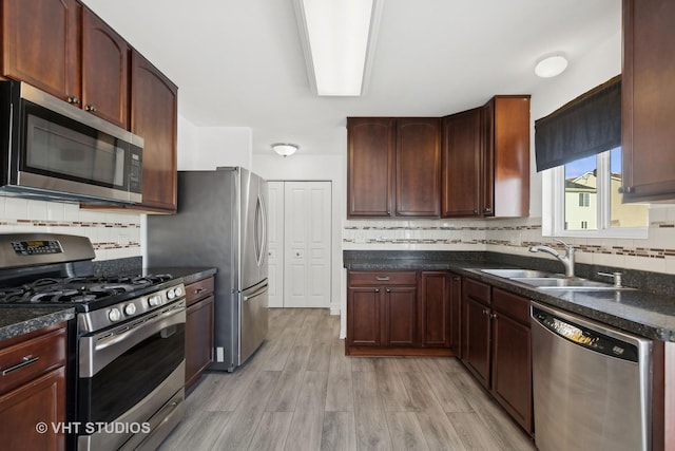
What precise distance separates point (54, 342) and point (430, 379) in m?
2.49

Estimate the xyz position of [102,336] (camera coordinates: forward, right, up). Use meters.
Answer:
(1.41, -1.00, -0.47)

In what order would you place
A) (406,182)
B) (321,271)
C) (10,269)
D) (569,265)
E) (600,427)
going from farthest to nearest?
(321,271)
(406,182)
(569,265)
(10,269)
(600,427)

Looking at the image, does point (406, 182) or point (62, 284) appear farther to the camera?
point (406, 182)

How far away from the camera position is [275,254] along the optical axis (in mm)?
5117

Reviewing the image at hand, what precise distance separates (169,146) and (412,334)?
2.67 meters

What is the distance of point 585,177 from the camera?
240 centimetres

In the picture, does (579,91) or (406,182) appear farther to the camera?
(406,182)

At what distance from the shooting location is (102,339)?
1408 millimetres

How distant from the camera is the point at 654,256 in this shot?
1.76 m

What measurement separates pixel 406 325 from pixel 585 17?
8.47 ft

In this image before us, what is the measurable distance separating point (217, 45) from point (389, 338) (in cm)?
276

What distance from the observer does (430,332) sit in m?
3.16

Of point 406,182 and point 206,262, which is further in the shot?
point 406,182

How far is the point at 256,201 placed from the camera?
321cm

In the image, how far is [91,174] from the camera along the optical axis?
170cm

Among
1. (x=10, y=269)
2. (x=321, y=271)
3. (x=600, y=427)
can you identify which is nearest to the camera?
(x=600, y=427)

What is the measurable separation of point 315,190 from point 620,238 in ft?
12.4

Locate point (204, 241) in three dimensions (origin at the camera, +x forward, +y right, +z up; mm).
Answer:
(2818, -1132, -134)

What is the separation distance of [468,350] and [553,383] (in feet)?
3.84

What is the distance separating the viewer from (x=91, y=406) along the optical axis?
136cm

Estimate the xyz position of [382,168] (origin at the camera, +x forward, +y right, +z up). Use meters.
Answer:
(3.44, 0.46, 0.59)

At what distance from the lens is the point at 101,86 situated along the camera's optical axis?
1.86 meters
